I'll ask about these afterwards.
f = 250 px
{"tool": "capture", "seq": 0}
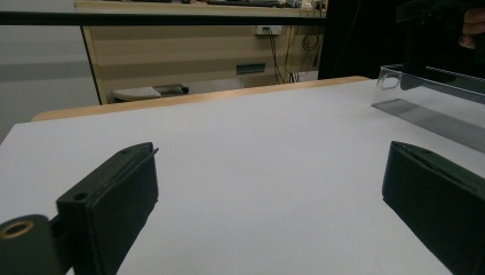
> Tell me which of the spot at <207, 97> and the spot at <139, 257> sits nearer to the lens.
The spot at <139, 257>.
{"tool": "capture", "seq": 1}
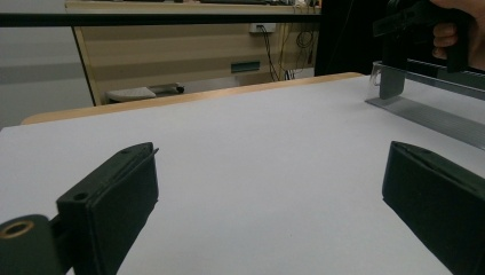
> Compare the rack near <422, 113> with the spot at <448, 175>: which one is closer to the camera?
The spot at <448, 175>.
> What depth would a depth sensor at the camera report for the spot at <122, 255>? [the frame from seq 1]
Around 7.0 cm.
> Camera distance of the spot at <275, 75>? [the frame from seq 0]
Around 176.3 cm.
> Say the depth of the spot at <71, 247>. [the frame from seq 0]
Around 5.8 cm.
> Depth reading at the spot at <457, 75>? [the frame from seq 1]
Around 39.6 cm.
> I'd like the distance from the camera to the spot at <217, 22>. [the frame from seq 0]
Around 112.0 cm.
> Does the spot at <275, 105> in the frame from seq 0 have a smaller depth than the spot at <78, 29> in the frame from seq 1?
Yes.
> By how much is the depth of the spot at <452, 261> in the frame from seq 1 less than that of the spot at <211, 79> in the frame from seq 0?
150.4 cm.
